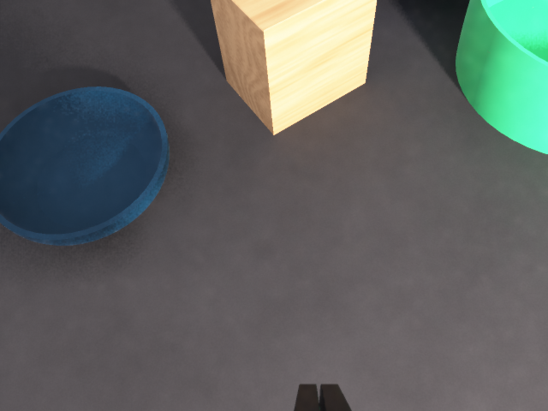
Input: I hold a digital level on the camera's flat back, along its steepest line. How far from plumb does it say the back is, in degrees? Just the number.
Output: 60
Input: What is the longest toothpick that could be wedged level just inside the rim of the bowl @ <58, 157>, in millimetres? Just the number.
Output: 91
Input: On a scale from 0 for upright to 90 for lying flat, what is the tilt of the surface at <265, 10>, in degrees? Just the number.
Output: 90
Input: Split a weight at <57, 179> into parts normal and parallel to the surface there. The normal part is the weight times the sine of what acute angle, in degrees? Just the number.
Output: 90
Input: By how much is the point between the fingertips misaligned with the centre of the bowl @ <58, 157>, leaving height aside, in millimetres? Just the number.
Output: 179
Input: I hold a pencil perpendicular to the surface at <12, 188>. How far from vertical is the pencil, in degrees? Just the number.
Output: 48
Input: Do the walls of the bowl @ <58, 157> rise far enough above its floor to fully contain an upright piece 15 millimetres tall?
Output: yes
